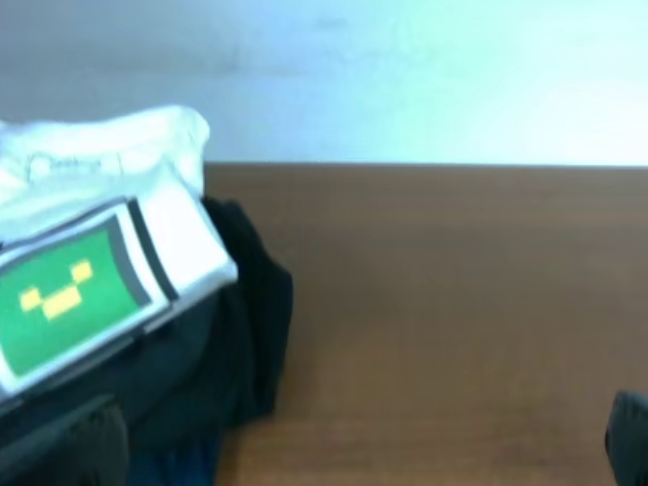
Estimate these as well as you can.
Check the distance from my fingertips to the white shirt at (51,277).
a. 4.6 inches b. 14.0 inches c. 2.6 inches d. 8.0 inches
Answer: d
